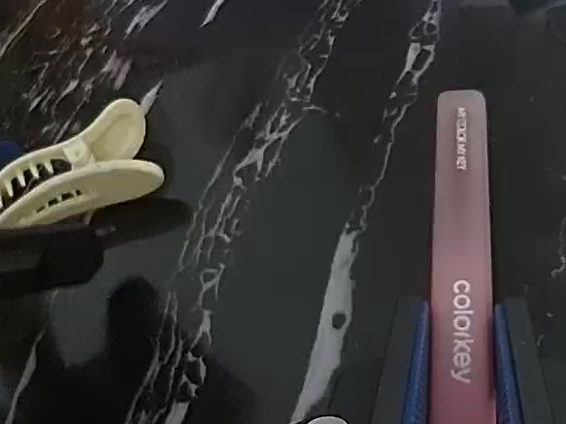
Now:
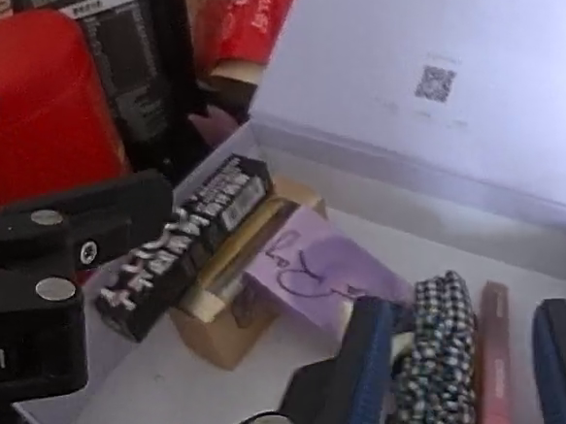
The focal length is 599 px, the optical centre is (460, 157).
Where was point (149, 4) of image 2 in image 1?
out of view
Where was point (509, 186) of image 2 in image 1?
out of view
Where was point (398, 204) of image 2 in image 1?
out of view
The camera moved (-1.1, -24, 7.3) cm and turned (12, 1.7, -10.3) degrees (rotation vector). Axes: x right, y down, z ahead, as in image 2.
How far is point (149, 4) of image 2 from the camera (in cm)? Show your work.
Same point in image 1: out of view, so can't triangulate
Depth ≈ 34.3 cm
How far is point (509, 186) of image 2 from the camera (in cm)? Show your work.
Same point in image 1: out of view, so can't triangulate
Depth ≈ 30.9 cm
